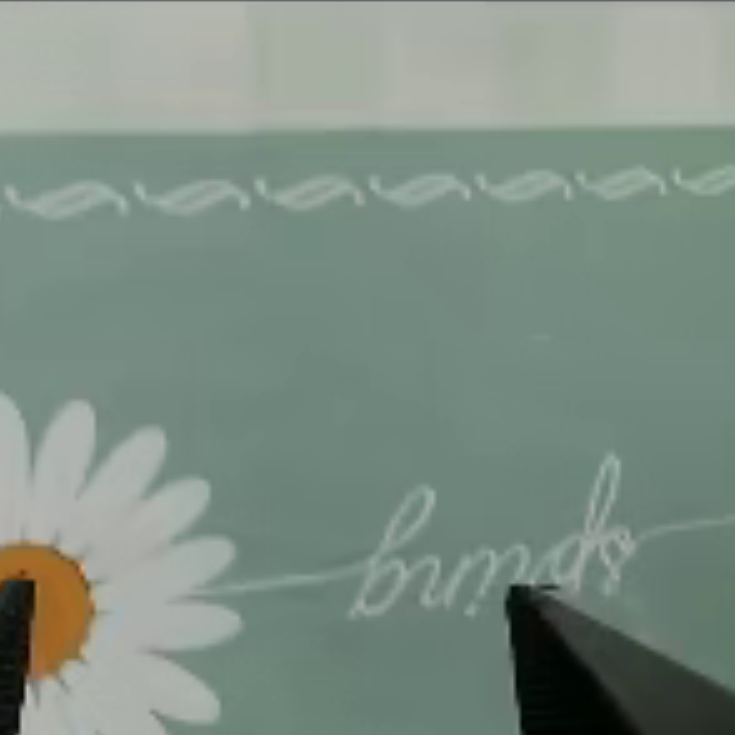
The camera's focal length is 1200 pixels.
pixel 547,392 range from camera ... 38 cm
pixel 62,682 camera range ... 32 cm
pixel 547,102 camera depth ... 38 cm
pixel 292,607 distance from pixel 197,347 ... 8 cm
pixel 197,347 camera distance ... 34 cm
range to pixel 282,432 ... 34 cm
